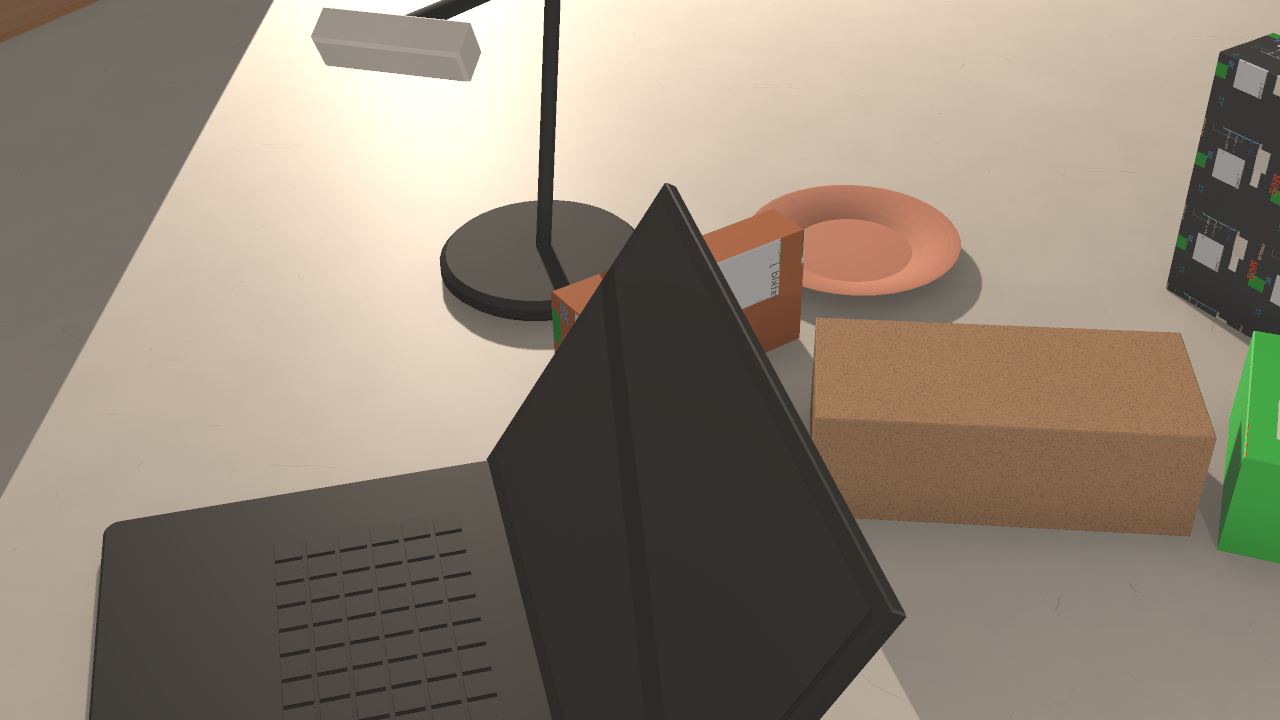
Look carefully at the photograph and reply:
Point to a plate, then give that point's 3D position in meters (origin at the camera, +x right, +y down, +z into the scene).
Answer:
[868,239], at (0.181, -0.095, 1.170)

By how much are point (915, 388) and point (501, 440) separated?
0.853ft

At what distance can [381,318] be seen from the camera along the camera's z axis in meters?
1.099

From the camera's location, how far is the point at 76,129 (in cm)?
135.9

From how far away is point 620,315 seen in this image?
85.3 cm

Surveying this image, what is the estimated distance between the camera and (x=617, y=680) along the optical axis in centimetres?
73.0

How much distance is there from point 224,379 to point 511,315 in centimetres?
20.8

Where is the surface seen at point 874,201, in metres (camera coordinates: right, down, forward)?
(0.191, -0.129, 1.203)

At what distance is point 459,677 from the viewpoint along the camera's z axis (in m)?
0.796

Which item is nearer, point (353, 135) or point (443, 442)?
point (443, 442)

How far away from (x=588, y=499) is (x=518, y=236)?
15.33 inches

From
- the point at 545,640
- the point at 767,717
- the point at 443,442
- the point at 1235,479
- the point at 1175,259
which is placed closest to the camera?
the point at 767,717

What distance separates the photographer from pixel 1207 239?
3.485 feet

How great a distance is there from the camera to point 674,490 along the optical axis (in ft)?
2.433

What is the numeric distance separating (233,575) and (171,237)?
429 millimetres

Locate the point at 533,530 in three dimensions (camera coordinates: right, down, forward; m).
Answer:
(-0.062, 0.099, 0.858)

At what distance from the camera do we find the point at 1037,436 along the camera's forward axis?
86.0 centimetres

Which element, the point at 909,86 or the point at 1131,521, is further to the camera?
the point at 909,86
